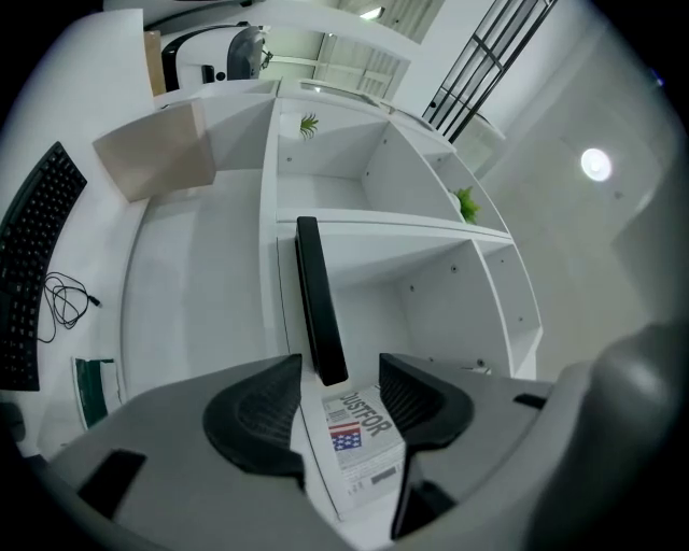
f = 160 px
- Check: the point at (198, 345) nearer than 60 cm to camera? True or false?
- True
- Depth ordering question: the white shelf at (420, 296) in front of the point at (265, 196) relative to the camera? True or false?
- False
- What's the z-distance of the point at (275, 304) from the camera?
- I'd estimate 11.3 cm.
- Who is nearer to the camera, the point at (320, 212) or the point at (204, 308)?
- The point at (320, 212), I think.
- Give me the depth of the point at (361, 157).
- 47.7 cm.
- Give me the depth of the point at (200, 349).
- It's 27.7 cm away.
